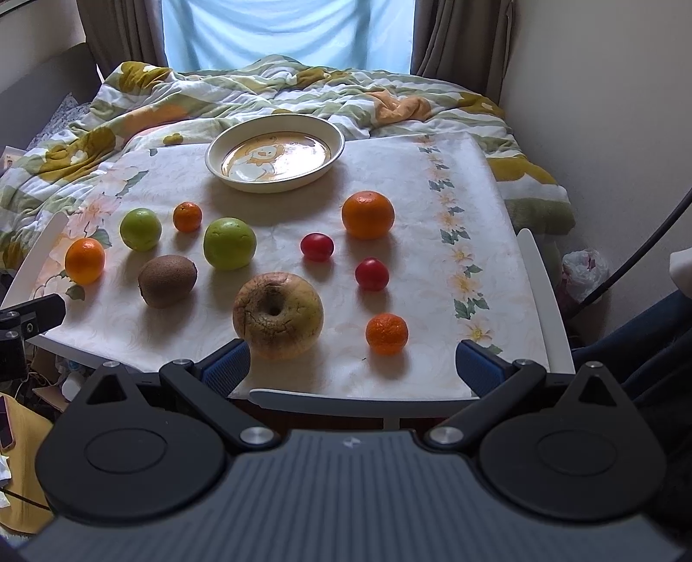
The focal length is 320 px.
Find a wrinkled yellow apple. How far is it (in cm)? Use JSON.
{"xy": [278, 316], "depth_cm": 23.2}
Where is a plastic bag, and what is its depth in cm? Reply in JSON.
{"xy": [584, 268], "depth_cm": 68.0}
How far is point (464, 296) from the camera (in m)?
0.309
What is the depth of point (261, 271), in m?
0.321
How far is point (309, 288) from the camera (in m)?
0.247
